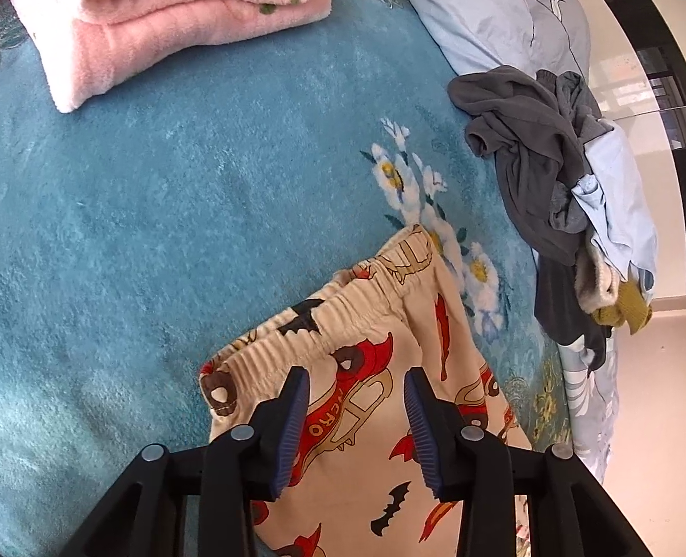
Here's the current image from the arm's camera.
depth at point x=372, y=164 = 223 mm
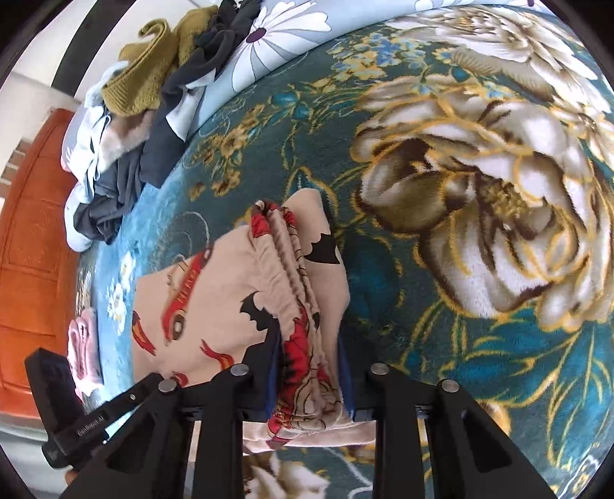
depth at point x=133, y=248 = 330 mm
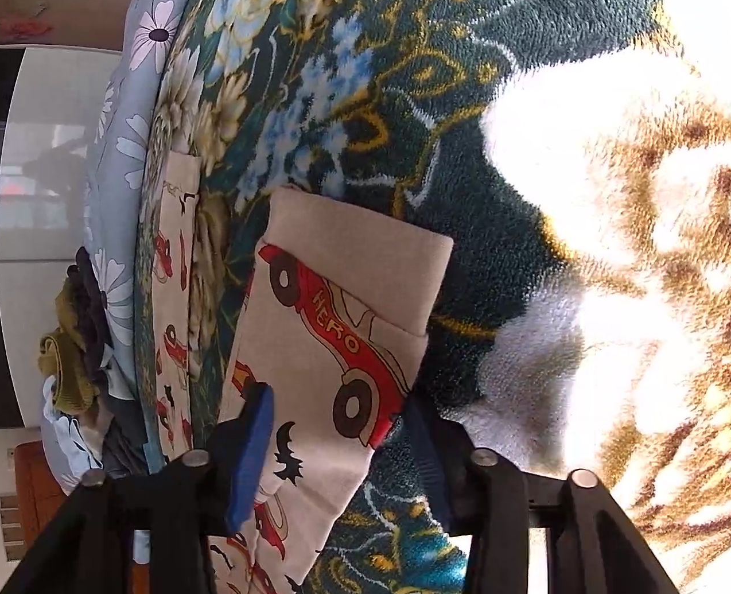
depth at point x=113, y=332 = 490 mm
